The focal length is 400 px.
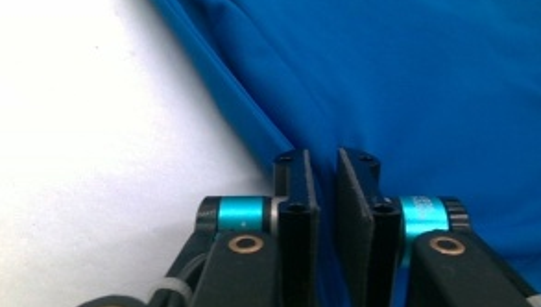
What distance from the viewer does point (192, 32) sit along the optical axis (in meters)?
0.125

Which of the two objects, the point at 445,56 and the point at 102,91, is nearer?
the point at 102,91

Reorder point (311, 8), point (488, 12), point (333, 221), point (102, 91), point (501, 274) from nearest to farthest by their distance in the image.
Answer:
point (501, 274)
point (333, 221)
point (102, 91)
point (311, 8)
point (488, 12)

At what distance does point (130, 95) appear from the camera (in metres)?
0.125

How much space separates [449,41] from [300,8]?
0.065 meters

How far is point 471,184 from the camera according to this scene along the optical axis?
0.121 m

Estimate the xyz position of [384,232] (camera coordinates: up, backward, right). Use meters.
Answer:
(-0.015, -0.075, 0.022)

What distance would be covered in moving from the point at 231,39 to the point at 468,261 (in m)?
0.091

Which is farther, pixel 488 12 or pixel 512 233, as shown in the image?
pixel 488 12

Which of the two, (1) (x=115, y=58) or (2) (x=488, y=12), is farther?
(2) (x=488, y=12)

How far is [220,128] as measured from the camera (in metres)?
0.120

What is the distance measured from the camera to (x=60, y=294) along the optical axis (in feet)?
0.299

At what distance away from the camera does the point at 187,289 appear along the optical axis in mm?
67

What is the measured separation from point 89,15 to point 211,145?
0.210 ft

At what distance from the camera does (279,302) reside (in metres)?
0.063

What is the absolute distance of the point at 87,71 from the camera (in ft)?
0.417

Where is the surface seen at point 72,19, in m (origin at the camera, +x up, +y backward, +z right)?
(0.044, -0.137, -0.065)

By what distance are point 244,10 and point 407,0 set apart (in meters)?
0.078

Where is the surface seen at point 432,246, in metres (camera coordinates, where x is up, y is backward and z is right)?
(-0.017, -0.069, 0.029)

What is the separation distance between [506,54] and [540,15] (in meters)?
0.044

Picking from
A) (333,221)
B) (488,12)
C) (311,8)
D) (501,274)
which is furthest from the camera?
(488,12)

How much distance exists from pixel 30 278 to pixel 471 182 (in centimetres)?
12.3

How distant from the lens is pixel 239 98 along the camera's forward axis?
112 millimetres
